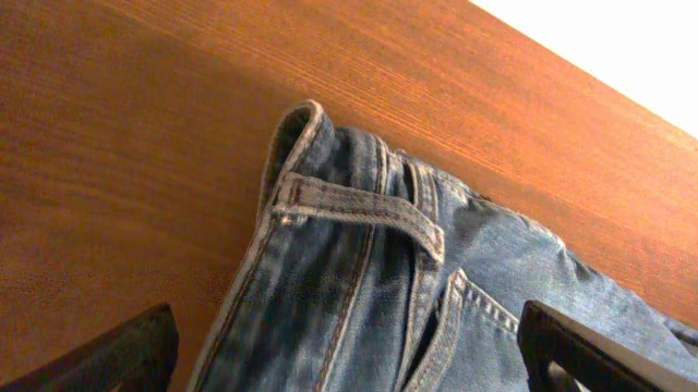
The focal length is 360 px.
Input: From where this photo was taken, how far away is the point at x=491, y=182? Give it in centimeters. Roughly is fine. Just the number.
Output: 25
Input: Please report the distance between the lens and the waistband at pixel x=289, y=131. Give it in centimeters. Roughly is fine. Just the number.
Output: 19
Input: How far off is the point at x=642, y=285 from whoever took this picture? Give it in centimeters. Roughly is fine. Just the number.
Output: 29
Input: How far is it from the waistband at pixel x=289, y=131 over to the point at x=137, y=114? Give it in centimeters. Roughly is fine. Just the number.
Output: 7
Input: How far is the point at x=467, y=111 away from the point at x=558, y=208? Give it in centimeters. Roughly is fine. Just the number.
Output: 10
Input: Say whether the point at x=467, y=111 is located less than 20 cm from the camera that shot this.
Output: No.
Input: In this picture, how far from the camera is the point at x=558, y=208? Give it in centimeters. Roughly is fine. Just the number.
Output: 27
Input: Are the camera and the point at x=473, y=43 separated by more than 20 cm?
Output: Yes.
